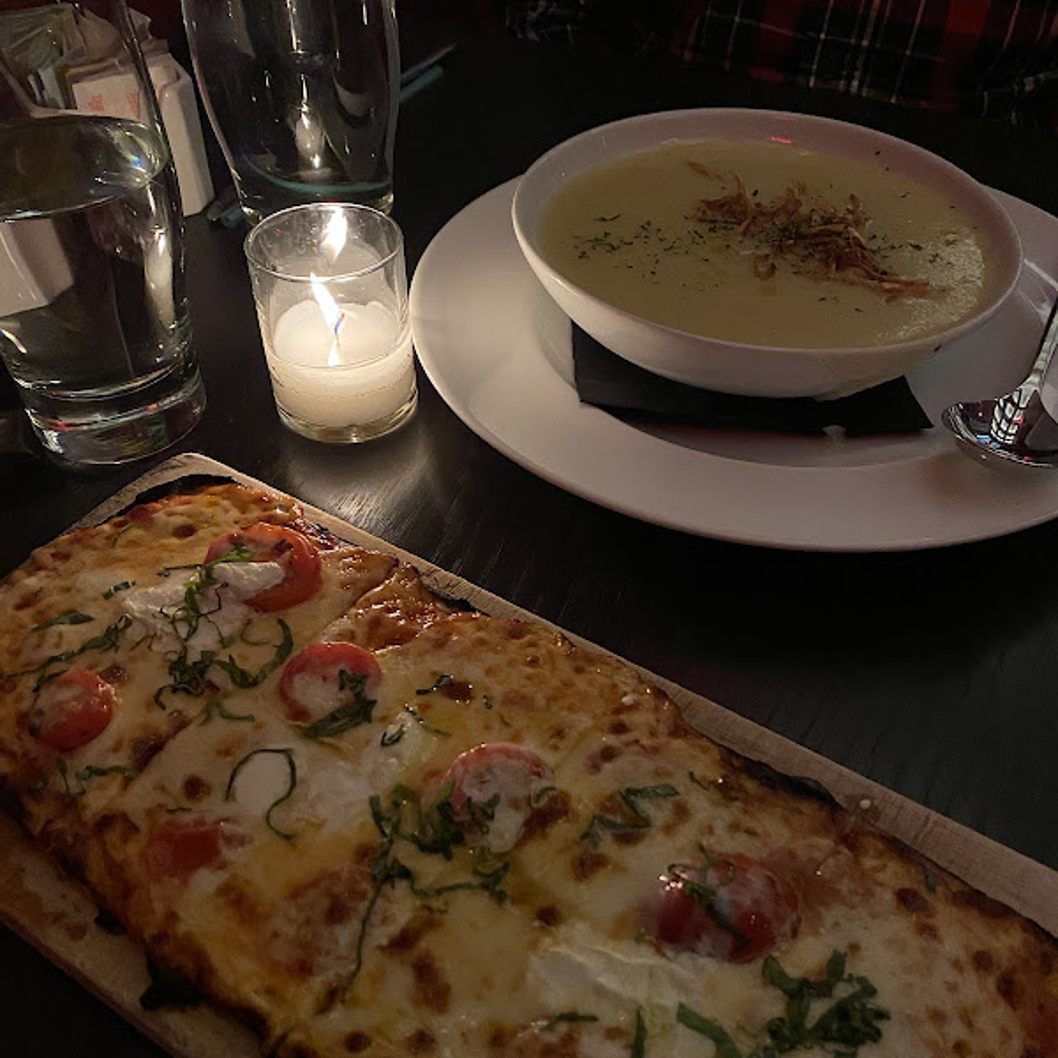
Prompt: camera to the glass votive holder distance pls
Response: Looks like 52.2 cm.

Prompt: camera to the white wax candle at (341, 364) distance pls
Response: Looks like 51.9 cm.

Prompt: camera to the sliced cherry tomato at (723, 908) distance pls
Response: Looks like 38.1 cm.

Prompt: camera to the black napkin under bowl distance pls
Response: Looks like 50.3 cm.

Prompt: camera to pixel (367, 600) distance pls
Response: Looks like 44.8 cm.

